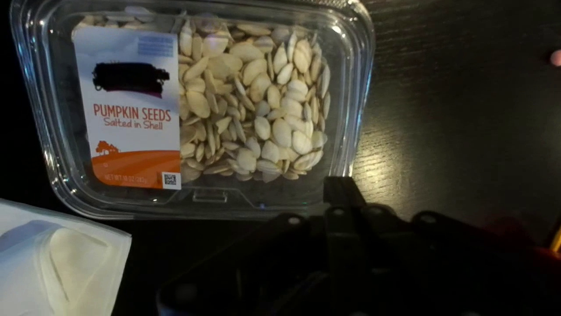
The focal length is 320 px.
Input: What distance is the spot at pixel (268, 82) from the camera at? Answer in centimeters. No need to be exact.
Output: 20
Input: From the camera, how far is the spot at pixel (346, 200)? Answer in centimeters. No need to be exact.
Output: 14
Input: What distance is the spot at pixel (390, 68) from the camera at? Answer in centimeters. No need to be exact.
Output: 25
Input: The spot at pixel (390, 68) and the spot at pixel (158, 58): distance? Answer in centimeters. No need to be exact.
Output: 17
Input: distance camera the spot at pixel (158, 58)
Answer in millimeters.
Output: 168
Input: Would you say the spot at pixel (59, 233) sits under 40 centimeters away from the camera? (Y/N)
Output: Y
